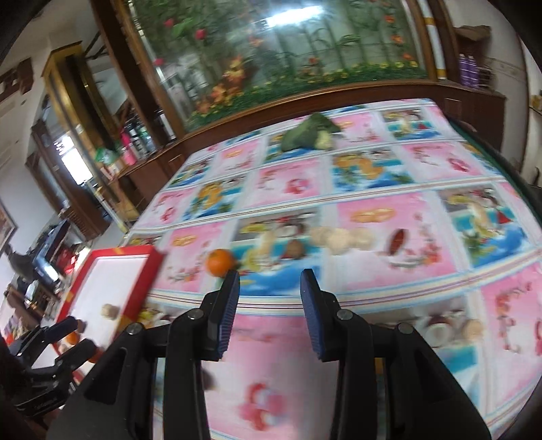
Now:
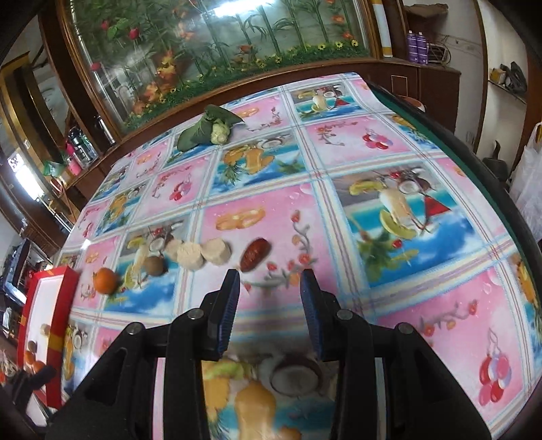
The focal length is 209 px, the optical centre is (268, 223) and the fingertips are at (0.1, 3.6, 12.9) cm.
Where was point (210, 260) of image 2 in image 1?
[361, 244]
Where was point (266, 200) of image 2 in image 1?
[391, 202]
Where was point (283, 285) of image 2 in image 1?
[422, 265]
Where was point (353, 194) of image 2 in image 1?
[451, 204]
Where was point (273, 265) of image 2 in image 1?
[410, 251]
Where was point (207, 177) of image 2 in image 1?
[324, 177]
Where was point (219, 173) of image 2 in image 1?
[336, 175]
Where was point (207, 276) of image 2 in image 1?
[355, 260]
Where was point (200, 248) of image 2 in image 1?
[348, 235]
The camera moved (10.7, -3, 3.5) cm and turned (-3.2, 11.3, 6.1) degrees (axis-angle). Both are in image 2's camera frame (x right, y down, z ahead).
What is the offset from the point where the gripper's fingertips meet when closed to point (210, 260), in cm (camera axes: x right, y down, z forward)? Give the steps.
In image 1: (361, 244)
Lens distortion: too large to triangulate
Depth ≈ 17.9 cm
Right of the camera ≈ -5.2 cm
Down from the camera ≈ 3.3 cm
Offset = (right, down, depth) − fingertips = (-5.2, 3.3, 17.9) − (0.1, 3.6, 12.9) = (-5.3, -0.3, 5.0) cm
Between the fingers? no
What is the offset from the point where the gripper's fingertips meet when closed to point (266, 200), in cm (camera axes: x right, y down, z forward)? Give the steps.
In image 1: (391, 202)
Lens distortion: too large to triangulate
Depth ≈ 22.2 cm
Right of the camera = (x − centre x) × depth / focal length = (266 − 268) × 22.2 / 209 = -0.2 cm
Down from the camera = (y − centre y) × depth / focal length = (200 − 223) × 22.2 / 209 = -2.4 cm
Offset = (right, down, depth) − fingertips = (-0.2, -2.4, 22.2) − (0.1, 3.6, 12.9) = (-0.3, -6.0, 9.3) cm
Between the fingers? no
